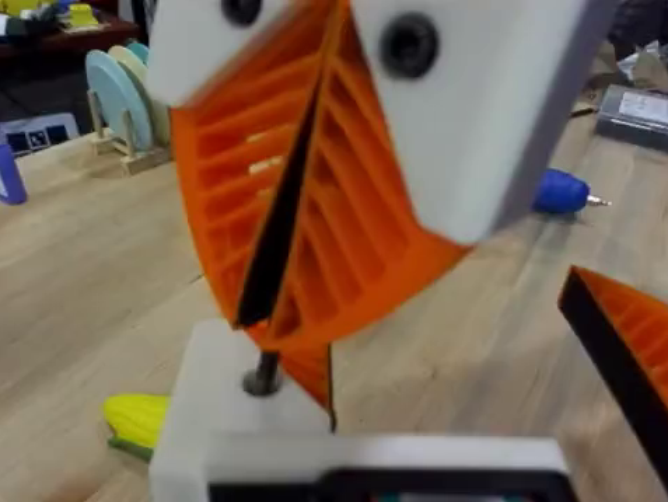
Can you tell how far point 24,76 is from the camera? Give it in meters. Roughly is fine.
1.35 meters
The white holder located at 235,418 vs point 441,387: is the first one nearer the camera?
Yes
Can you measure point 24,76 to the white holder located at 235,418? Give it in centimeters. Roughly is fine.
157 centimeters
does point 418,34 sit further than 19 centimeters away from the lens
No
